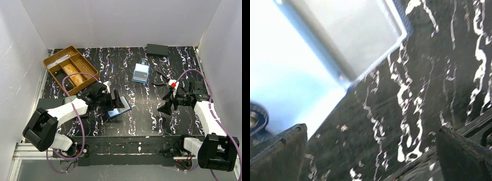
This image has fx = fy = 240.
The holder at x=273, y=57 — left of the gripper or not? True or false?

true

Robot self-check: advance 100 mm in gripper direction; still short of the greyish card at x=346, y=16? True or false?

false

what's the side-to-side gap from the fingers to the greyish card at x=346, y=16
Answer in millimetres. Answer in a sentence.

The arm's lateral step to align the jaws with the greyish card at x=346, y=16 is 17 mm left.

